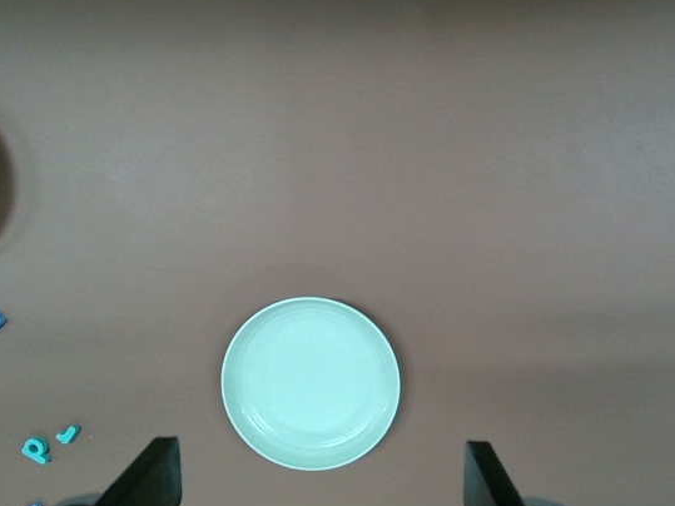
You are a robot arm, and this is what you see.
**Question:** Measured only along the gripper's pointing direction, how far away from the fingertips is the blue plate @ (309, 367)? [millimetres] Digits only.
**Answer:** 384

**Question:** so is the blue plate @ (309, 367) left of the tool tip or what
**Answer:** yes

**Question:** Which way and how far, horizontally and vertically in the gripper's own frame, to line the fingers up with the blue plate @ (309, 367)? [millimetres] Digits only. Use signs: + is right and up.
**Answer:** (-41, -91)

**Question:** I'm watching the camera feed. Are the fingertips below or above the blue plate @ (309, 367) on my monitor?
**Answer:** below

